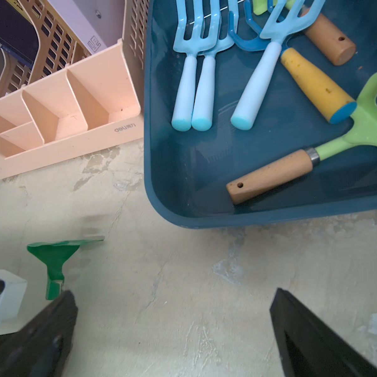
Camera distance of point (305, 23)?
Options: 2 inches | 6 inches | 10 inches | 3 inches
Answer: 10 inches
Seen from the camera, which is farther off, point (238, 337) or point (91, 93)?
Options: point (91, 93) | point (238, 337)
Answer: point (91, 93)
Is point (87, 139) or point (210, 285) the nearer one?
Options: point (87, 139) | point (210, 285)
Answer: point (210, 285)
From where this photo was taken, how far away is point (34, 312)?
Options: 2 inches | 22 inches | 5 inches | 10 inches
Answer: 10 inches
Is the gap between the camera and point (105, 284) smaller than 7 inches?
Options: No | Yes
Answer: No
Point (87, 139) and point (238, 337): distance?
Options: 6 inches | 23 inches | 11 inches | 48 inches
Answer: 11 inches
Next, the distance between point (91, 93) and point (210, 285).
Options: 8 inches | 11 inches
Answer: 11 inches
